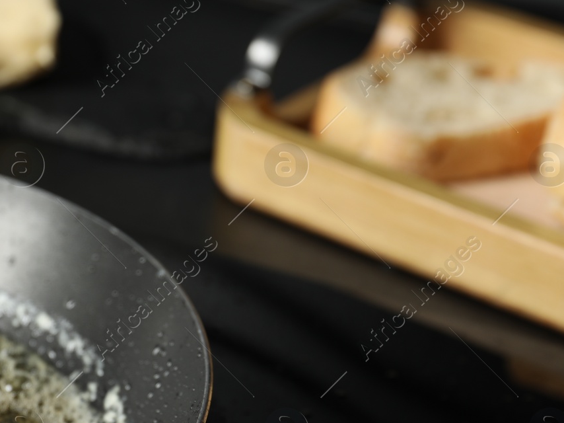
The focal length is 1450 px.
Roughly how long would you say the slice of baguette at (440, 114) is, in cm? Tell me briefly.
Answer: It's about 8.5 cm long.
